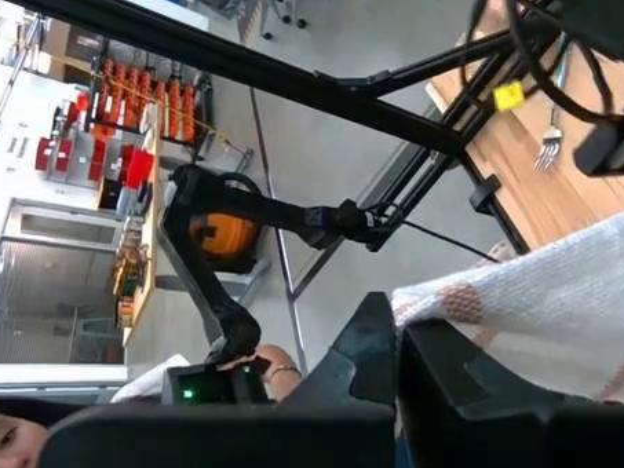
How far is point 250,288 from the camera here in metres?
3.751

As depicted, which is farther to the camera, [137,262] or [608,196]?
[137,262]

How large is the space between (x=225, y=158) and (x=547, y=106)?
4202 millimetres

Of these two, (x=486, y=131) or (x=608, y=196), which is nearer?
(x=608, y=196)

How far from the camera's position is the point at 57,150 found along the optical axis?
4.689 m

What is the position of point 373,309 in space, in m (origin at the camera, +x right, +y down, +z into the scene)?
(0.013, 0.015, 0.090)

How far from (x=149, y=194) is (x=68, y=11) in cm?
307.0

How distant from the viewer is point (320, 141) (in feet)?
10.091

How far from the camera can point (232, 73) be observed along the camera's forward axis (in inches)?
21.36

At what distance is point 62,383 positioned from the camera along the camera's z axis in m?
4.496

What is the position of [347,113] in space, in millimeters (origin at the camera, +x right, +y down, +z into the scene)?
(52, -171, 631)

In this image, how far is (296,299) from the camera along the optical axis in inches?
120.15

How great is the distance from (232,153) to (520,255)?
162.80 inches

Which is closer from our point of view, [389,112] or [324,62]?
[389,112]

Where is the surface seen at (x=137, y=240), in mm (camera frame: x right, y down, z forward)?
(-1233, 44, 3290)

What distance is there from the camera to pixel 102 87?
4.332 meters

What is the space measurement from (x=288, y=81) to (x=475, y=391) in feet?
1.840

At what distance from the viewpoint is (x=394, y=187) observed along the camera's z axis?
843 mm

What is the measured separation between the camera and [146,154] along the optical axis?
137.80 inches

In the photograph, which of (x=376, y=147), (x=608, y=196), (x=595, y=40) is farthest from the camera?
(x=376, y=147)

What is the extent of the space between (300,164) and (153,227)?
1114 mm

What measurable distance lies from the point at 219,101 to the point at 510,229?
4966mm

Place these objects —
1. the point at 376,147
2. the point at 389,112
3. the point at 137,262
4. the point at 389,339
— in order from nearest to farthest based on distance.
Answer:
the point at 389,339, the point at 389,112, the point at 376,147, the point at 137,262
